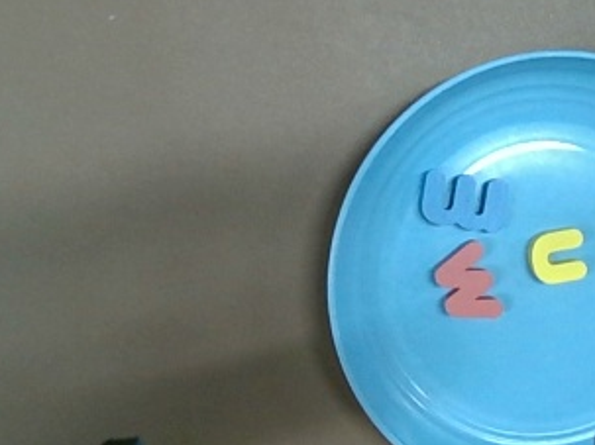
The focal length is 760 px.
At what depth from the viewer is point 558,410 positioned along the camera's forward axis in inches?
13.31

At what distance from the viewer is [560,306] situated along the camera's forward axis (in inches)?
13.10

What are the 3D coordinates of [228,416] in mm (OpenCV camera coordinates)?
(-29, 86, 352)

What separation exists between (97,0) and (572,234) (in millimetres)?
227

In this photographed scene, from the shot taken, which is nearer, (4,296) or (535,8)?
(535,8)

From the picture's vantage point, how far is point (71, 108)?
1.107 ft

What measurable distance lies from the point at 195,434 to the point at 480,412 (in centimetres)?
12.7

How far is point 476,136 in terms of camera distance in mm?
323

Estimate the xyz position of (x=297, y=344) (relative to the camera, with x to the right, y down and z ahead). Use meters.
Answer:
(0.001, 0.054, 0.346)

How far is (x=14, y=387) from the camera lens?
35.4 cm

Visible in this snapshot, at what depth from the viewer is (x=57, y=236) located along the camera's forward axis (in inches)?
13.57

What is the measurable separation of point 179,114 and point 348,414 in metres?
0.153

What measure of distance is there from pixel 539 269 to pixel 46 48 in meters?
0.230

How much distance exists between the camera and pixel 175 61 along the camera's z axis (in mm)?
333

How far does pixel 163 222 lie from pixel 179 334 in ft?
0.163

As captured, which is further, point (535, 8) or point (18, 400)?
point (18, 400)

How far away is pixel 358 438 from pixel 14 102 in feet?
0.683

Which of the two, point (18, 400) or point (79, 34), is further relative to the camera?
point (18, 400)

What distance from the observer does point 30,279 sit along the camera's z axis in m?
0.348

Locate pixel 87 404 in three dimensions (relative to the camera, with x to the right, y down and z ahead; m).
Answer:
(-0.089, 0.079, 0.354)

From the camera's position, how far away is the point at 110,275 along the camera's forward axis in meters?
0.346
